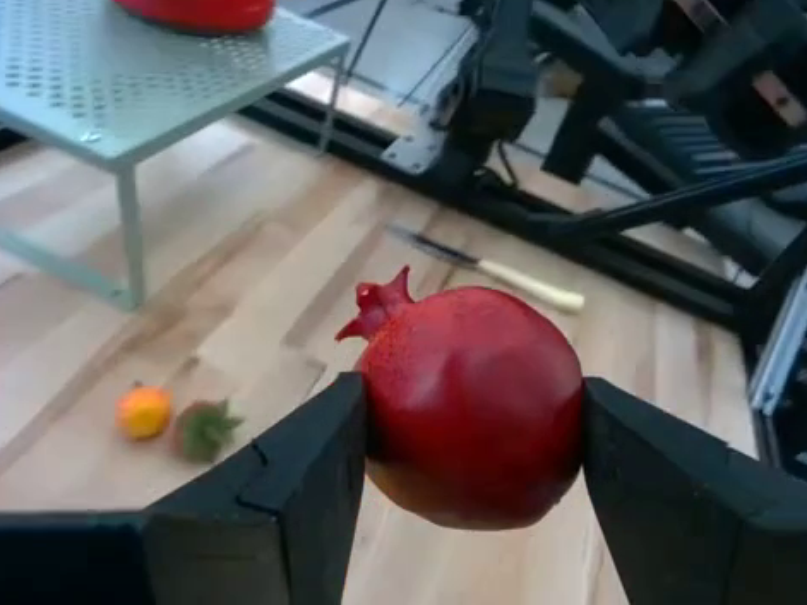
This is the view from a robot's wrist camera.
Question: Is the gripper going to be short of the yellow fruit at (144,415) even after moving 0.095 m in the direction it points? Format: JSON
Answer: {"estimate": true}

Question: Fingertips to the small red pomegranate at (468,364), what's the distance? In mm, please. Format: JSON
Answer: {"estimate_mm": 16}

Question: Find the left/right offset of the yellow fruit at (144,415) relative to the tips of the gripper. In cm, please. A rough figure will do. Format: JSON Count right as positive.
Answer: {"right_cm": -18}

